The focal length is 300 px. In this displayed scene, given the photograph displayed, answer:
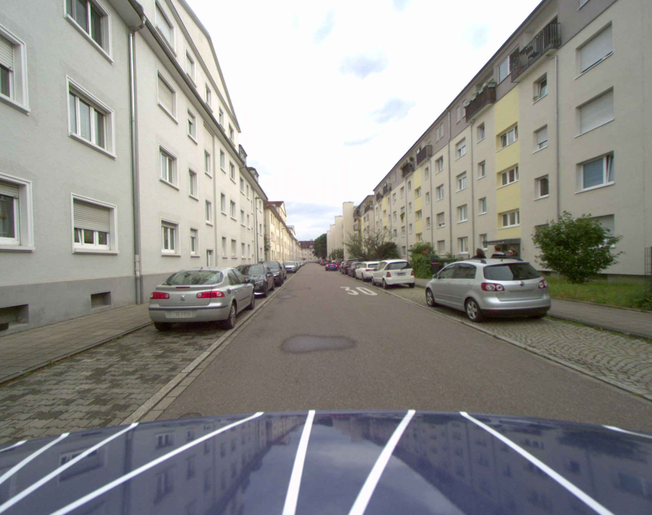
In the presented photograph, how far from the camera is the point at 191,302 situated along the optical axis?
5.85 metres

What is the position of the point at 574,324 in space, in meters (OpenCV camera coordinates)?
(5.78, 1.59, 7.15)

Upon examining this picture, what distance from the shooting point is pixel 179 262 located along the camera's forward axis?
525 inches

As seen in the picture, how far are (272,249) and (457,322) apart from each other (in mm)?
41581

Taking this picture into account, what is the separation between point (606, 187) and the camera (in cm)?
1389

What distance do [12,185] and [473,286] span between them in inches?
423

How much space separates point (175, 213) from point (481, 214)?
21330mm

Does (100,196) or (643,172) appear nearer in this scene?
(100,196)

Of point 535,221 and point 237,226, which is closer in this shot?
point 535,221

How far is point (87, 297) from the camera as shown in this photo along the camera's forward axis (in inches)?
309

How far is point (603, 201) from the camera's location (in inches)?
542

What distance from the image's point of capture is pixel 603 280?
46.0 ft

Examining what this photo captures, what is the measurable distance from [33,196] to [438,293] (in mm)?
10852

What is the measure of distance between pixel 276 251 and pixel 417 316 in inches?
1897

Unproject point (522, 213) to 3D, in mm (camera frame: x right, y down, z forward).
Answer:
(11978, -2679, 18733)

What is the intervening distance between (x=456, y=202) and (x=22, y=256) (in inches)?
1102

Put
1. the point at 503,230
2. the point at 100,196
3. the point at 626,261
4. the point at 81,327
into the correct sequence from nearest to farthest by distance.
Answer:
the point at 81,327
the point at 100,196
the point at 626,261
the point at 503,230

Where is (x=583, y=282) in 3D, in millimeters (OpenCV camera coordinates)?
(9715, 973, 11647)

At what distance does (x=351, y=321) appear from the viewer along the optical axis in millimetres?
8078

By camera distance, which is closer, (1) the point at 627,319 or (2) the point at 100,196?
(1) the point at 627,319

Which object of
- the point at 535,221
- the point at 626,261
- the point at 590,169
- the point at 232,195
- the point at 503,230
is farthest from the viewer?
the point at 232,195

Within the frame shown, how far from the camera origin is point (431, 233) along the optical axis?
32430mm

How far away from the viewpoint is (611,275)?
13.4 metres
